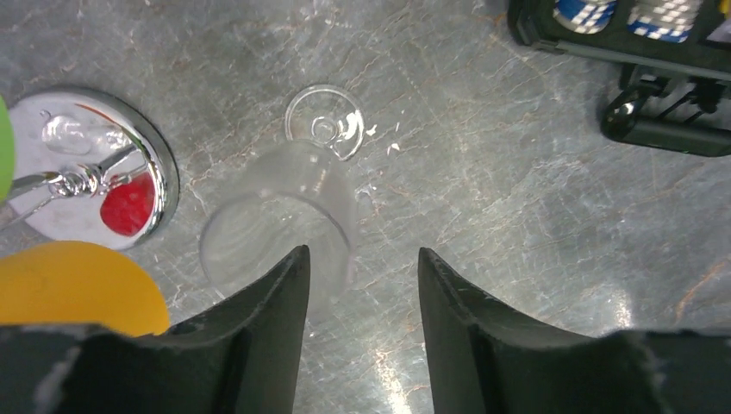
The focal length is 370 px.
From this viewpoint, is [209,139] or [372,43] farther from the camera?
[209,139]

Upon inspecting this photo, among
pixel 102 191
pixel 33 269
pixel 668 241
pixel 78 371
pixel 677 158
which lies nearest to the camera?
pixel 78 371

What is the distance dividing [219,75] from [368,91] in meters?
0.12

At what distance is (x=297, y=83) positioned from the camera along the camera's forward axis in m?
0.31

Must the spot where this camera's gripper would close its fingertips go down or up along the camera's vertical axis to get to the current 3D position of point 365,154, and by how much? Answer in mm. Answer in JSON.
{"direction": "up", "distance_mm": 66}

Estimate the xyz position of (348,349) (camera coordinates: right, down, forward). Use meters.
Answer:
(-0.025, 0.156, 0.411)

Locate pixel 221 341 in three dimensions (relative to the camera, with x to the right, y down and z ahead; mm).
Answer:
(-24, 22, 60)

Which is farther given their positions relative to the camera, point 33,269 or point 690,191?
point 690,191

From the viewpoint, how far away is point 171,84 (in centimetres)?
30.4

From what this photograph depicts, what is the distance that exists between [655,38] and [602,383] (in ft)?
0.95

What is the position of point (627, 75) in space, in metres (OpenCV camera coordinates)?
(0.187, -0.097, 0.270)

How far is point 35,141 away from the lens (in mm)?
297

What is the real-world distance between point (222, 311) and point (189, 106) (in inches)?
10.95

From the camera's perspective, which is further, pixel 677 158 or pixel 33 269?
pixel 677 158

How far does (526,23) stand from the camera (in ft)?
0.82

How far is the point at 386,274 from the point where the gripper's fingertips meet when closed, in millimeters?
232

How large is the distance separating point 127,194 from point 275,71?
166 millimetres

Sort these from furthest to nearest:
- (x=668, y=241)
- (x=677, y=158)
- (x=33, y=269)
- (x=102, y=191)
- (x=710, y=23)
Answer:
1. (x=668, y=241)
2. (x=677, y=158)
3. (x=102, y=191)
4. (x=710, y=23)
5. (x=33, y=269)

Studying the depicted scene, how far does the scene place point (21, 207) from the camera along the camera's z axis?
32.8 cm

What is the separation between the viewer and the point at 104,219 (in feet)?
1.07

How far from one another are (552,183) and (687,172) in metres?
0.13

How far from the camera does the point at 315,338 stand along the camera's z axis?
0.40m

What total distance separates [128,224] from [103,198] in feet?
0.10

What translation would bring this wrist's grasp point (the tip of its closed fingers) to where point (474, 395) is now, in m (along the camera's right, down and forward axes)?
(0.021, 0.017, -0.079)

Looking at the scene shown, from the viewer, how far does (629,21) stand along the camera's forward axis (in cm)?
24.5

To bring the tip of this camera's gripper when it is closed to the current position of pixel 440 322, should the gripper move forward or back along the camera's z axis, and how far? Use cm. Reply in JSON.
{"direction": "back", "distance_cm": 4.8}

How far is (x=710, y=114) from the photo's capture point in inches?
11.23
